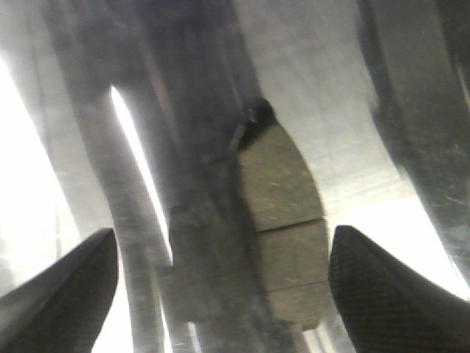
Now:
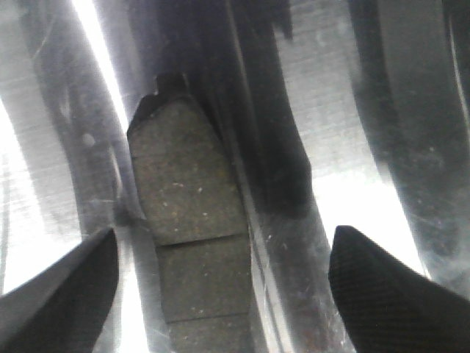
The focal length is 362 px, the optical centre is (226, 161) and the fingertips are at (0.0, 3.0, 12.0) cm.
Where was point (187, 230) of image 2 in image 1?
[281, 217]
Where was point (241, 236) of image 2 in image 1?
[321, 220]
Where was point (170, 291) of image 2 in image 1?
[269, 266]
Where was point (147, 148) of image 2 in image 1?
[252, 159]
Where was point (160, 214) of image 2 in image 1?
[261, 206]
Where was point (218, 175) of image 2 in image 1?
[302, 175]
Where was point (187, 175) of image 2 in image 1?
[280, 176]
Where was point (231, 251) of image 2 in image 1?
[313, 232]
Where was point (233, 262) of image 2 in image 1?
[315, 240]
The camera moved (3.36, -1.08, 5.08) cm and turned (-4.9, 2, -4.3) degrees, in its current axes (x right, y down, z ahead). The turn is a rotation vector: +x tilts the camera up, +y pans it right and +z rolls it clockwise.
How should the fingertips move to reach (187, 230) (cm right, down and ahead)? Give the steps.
In image 1: (281, 217)
Lens distortion: small
Without the rotation = (281, 217) rotated by (4.9, -2, 4.3) degrees = (265, 189)
Shift in x = 265 - 187 = 78 px
Pixels from centre = 265 - 226 = 39 px
Depth = (focal length * move right - pixels from centre * move ahead) / shift = (362 * 3.36 - 39 * 5.08) / 78 = (1216.32 - 198.12) / 78 = 1018.2 / 78 = 13.1 cm
Right of the camera = (x - centre x) * depth / focal length = (187 - 226) * 13.1 / 362 = -1.4 cm
Down from the camera = (y - centre y) * depth / focal length = (230 - 161) * 13.1 / 362 = 2.5 cm
From the fingertips = (right, down, depth) - fingertips = (-1.4, 2.5, 13.1) - (0.0, 3.0, 12.0) = (-1.4, -0.5, 1.1) cm
Between the fingers? maybe
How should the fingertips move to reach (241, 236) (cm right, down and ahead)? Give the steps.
In image 1: (321, 220)
Lens distortion: small
Without the rotation = (321, 220) rotated by (4.9, -2, 4.3) degrees = (303, 195)
Shift in x = 303 - 241 = 62 px
Pixels from centre = 303 - 226 = 77 px
Depth = (focal length * move right - pixels from centre * move ahead) / shift = (362 * 3.36 - 77 * 5.08) / 62 = (1216.32 - 391.16) / 62 = 825.16 / 62 = 13.3 cm
Right of the camera = (x - centre x) * depth / focal length = (241 - 226) * 13.3 / 362 = 0.6 cm
Down from the camera = (y - centre y) * depth / focal length = (236 - 161) * 13.3 / 362 = 2.8 cm
From the fingertips = (right, down, depth) - fingertips = (0.6, 2.8, 13.3) - (0.0, 3.0, 12.0) = (0.6, -0.2, 1.3) cm
Between the fingers? maybe
